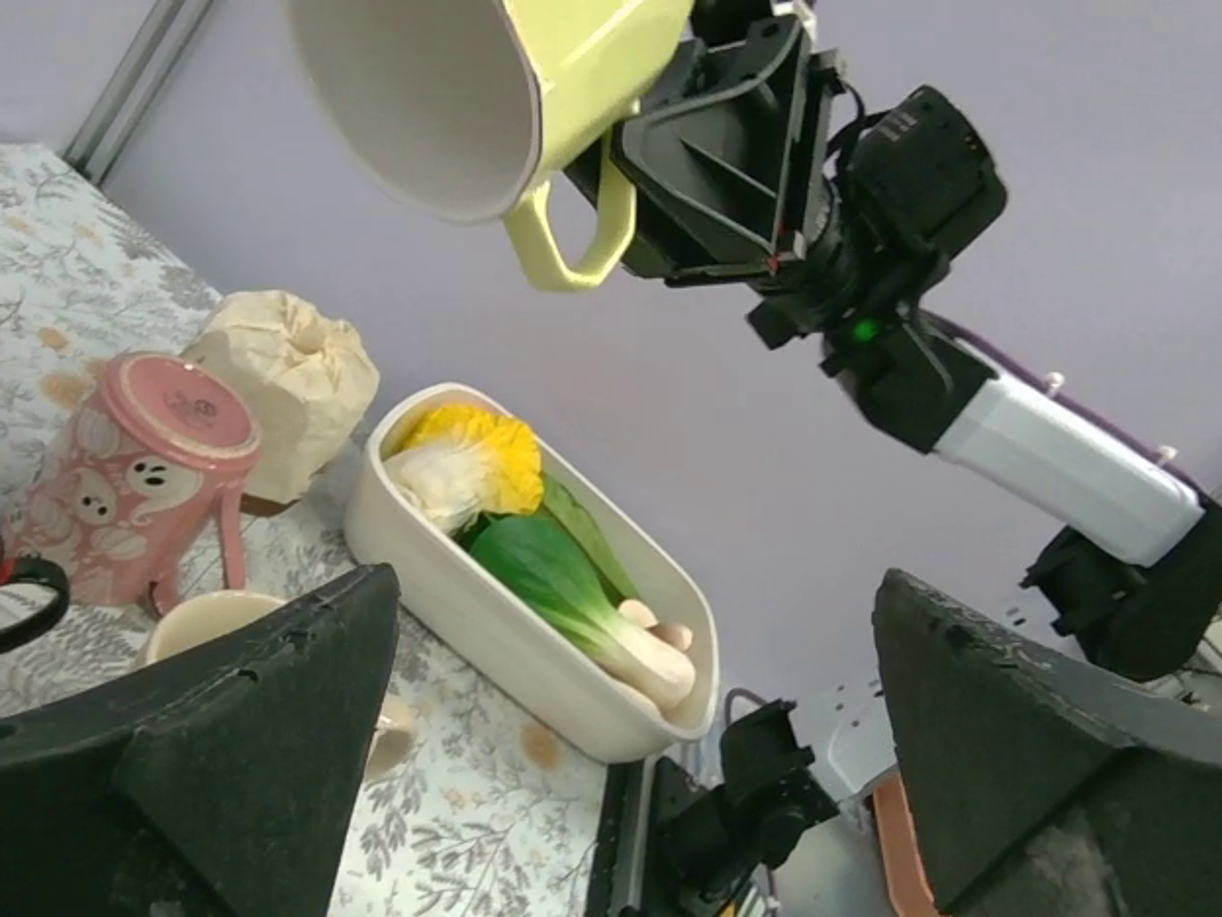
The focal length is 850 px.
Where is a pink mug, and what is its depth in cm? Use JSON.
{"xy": [149, 459], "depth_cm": 40.7}
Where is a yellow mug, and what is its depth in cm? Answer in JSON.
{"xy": [472, 89], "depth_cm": 22.6}
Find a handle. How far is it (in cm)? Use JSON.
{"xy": [40, 573], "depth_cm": 35.0}
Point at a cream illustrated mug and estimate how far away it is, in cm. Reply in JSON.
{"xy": [188, 618], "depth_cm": 31.6}
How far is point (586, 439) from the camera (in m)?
0.88
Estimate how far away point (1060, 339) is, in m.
0.80
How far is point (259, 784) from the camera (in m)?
0.10
